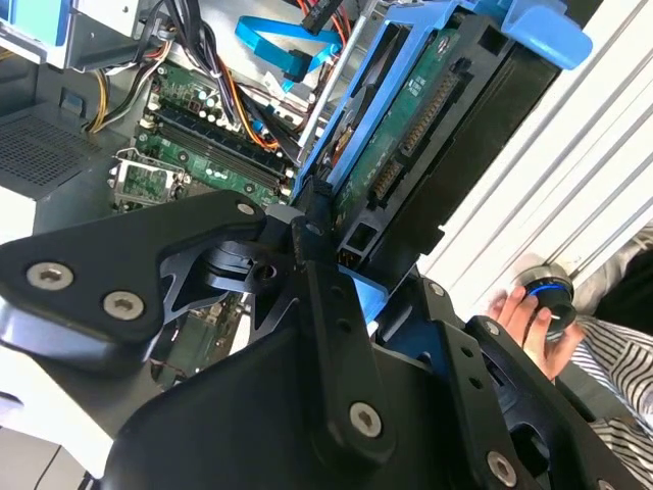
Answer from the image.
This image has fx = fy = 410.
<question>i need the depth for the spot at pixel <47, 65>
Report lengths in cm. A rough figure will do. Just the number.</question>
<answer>39</answer>
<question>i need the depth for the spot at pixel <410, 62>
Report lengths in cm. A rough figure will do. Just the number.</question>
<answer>12</answer>
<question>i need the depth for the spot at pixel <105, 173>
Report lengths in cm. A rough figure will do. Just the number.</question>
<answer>40</answer>
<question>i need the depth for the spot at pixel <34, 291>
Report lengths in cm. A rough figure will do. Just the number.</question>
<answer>6</answer>
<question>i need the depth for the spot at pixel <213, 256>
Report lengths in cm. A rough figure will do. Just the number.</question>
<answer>11</answer>
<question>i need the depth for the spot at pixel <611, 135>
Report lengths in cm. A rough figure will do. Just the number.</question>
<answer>40</answer>
